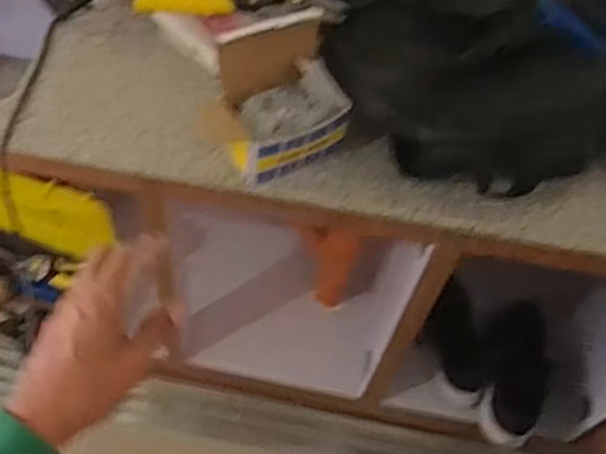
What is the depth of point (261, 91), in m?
0.74
